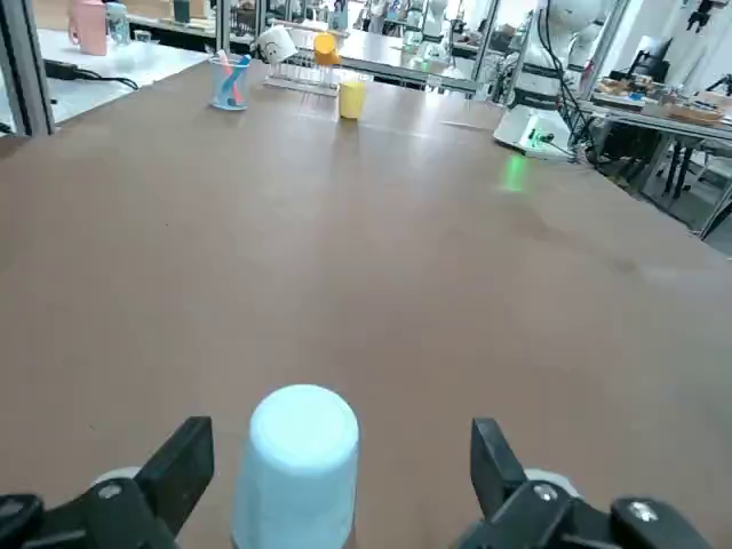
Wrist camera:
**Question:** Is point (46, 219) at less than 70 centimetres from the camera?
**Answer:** yes

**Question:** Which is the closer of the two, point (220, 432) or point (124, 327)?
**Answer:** point (220, 432)

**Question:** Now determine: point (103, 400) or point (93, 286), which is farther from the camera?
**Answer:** point (93, 286)

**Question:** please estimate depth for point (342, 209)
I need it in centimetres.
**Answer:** 67 centimetres

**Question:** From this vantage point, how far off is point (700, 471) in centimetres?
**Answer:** 36 centimetres

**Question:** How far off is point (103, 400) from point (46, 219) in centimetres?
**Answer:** 30 centimetres

